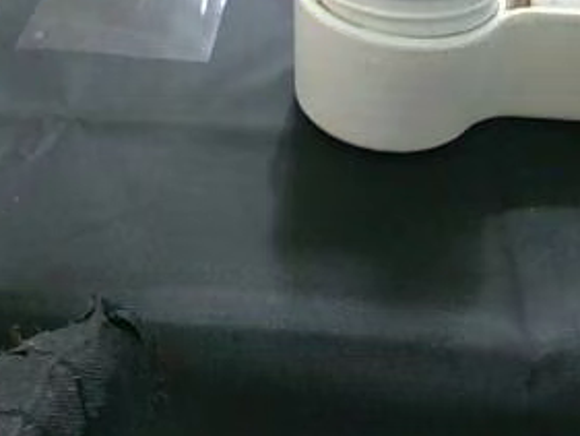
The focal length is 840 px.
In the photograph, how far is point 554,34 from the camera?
0.24 metres

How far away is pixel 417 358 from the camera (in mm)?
216

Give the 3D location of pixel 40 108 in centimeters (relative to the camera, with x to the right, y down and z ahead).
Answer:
(-7.8, -3.4, 27.3)

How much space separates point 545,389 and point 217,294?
0.293 ft

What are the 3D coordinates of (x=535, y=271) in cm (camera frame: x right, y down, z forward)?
(6.9, 1.5, 23.0)

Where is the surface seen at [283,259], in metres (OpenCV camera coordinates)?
(-0.001, 0.011, 0.232)

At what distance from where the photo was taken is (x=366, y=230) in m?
0.24

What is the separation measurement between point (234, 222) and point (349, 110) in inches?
1.88

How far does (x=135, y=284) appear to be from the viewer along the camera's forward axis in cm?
22.4

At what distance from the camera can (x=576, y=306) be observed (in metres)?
0.22

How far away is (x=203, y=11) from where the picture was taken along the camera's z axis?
0.32 m

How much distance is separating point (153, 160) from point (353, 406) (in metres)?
0.10

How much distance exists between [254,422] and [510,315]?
74mm

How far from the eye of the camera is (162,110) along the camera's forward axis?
274mm

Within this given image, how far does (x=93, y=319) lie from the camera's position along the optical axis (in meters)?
0.09

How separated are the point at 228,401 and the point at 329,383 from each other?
2.7cm

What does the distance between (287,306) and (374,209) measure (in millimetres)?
43

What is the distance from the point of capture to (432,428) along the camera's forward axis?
0.22m
